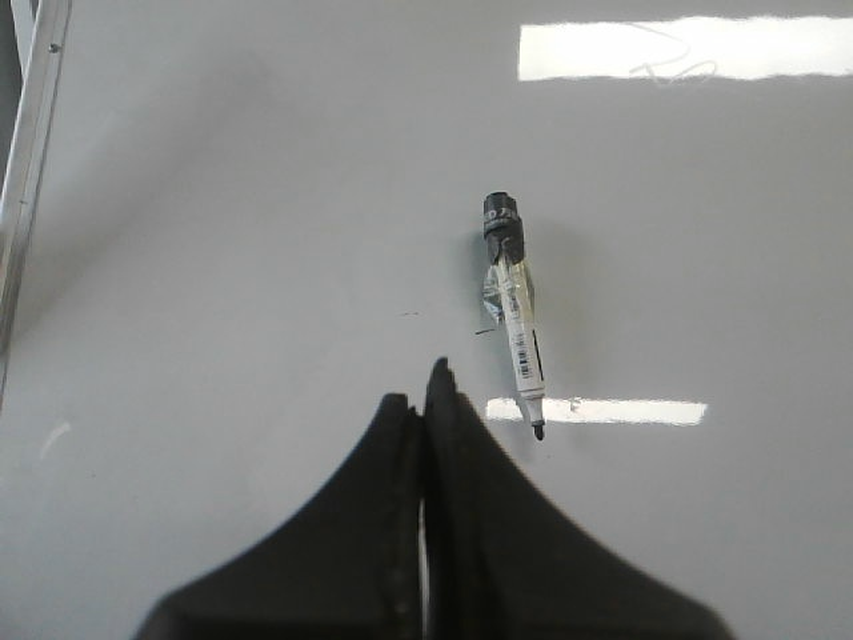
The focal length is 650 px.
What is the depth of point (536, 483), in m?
0.358
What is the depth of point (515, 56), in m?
0.417
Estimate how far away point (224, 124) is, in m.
0.406
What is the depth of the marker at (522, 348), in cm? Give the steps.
Actual span: about 13.4 cm
Edges: (497, 192), (536, 436)
Span in the image = sqrt((536 - 497)^2 + (436 - 192)^2) = 247 px
Distance from the camera = focal length * actual span / span in the image = 650 * 13.4 / 247 = 35.3 cm
